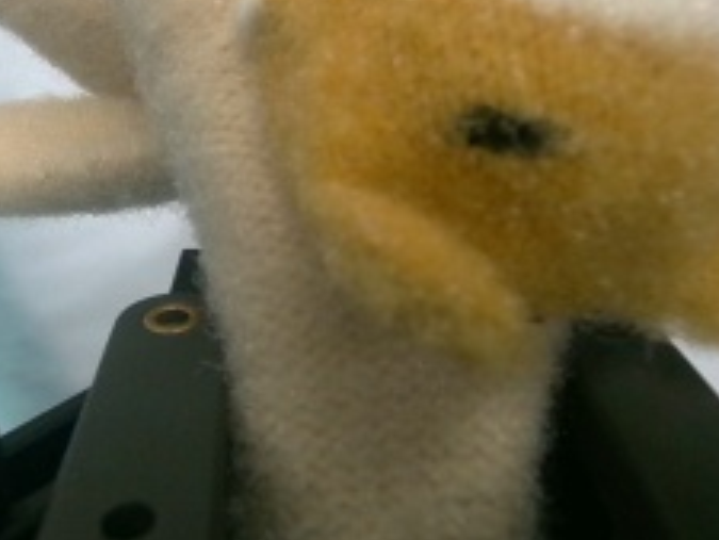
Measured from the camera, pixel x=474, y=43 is 2.1 inches away.
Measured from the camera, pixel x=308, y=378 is 2.7 inches away.
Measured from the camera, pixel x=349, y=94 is 2.3 inches away.
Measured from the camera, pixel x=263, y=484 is 2.7 inches away.
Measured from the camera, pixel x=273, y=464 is 2.7 inches away.
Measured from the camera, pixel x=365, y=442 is 2.7 inches away.
